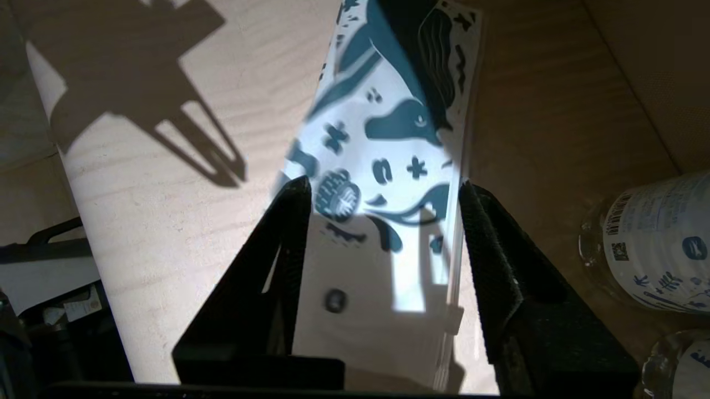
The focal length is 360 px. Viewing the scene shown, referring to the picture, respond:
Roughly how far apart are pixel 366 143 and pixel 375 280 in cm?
7.4

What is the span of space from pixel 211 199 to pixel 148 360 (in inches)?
3.47

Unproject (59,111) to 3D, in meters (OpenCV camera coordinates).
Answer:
(-0.177, -0.053, 0.211)

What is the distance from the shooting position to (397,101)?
0.203 m

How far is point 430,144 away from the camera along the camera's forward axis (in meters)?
0.202

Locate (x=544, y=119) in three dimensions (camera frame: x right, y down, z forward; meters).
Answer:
(0.121, -0.052, 0.227)

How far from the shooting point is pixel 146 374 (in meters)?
0.178

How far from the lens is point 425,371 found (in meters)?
0.179

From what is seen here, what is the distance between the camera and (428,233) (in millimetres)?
191

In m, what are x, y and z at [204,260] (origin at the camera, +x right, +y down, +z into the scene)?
(-0.083, 0.033, 0.194)

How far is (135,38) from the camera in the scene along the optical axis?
0.219 m

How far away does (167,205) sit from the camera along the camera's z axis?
200 mm

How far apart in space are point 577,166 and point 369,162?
0.132 meters

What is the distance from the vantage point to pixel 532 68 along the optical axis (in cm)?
23.5

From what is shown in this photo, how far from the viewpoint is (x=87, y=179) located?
203mm

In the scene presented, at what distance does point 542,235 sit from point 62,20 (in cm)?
31.9

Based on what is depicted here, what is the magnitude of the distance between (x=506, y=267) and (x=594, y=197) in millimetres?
178

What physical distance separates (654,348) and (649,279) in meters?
0.061
